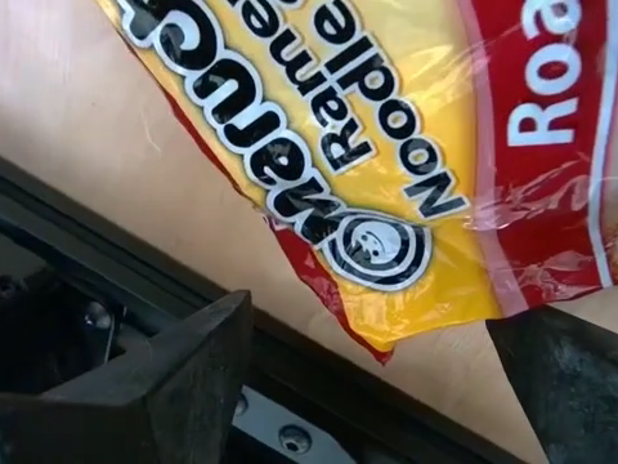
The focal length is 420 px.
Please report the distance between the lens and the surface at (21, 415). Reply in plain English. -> Estimated at 39 millimeters.
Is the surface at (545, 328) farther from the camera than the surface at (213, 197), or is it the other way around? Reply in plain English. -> The surface at (213, 197) is further away.
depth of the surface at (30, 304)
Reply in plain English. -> It's 109 millimeters away.
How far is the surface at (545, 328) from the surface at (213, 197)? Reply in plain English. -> Just about 85 millimeters.
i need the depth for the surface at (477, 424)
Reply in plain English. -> About 115 millimeters.
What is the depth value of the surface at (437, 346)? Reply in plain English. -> That's 109 millimeters.
